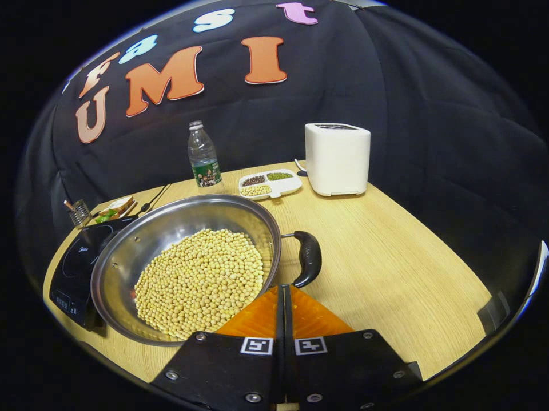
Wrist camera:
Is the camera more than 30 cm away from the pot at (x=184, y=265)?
nope

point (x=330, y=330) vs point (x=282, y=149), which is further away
point (x=282, y=149)

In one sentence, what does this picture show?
A gripper faces a table with kitchen items and food on it, in front of a dark cloth backdrop decorated with colourful letters.

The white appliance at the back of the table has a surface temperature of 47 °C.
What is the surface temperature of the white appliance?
47 °C

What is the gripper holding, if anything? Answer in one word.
Nothing

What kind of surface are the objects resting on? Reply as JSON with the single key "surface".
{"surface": "light wooden table"}

